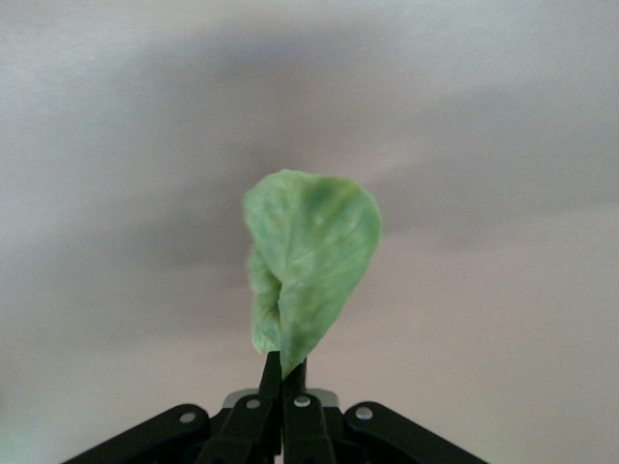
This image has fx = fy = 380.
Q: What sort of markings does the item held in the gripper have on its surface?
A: Mottled lighter and darker green patches
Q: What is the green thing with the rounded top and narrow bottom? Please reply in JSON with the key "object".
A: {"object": "leaf"}
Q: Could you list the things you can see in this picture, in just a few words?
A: A green leaf and a black gripper
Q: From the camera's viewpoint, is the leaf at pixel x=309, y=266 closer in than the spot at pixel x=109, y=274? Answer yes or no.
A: yes
